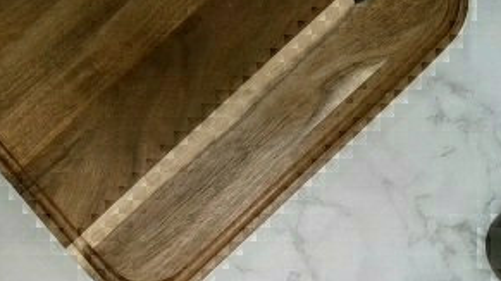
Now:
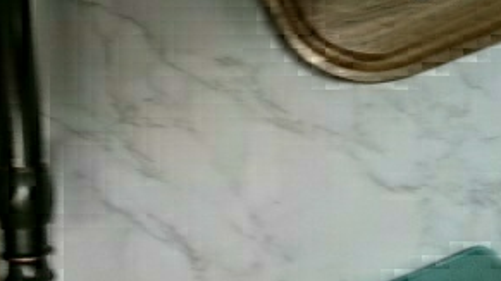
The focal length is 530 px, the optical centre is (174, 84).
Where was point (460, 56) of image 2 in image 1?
[223, 259]
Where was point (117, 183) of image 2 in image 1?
out of view
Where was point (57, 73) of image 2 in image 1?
out of view
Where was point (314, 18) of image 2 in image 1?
[119, 268]
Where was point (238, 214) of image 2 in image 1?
out of view
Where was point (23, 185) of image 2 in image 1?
out of view
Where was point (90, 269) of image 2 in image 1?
out of view
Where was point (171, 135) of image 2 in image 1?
out of view
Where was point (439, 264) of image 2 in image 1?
out of view
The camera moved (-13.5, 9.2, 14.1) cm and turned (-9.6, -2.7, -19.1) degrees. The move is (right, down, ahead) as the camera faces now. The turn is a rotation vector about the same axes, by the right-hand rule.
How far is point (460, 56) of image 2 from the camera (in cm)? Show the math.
Same point in image 1: (223, 259)
Lens distortion: small
Corrected for the turn = (223, 259) rotated by (9.6, 2.7, 19.1) degrees = (202, 177)
Disparity in x = 202 - 460 = -258 px
Pixels from centre = 202 - 174 = 28 px
Depth = (focal length * move right - pixels from centre * move ahead) / disparity = (530 * (-13.5) - 28 * 14.1) / (-258) = (-7155 - 394.8) / (-258) = -7549.8 / (-258) = 29.3 cm
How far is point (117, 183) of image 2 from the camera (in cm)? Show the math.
Same point in image 1: out of view, so can't triangulate
Depth ≈ 32.3 cm
